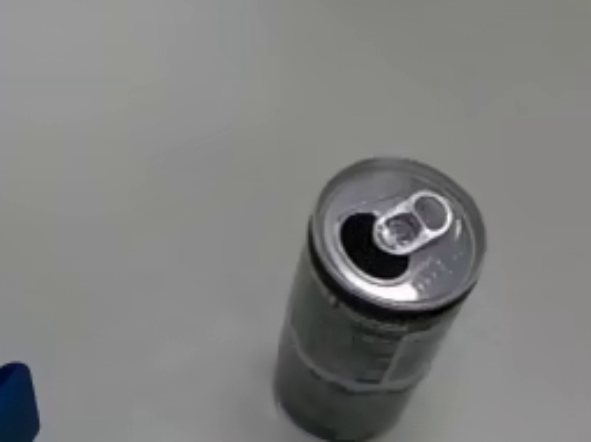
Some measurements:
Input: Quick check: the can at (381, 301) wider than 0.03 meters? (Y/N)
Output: Y
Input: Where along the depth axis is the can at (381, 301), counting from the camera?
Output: 255 millimeters
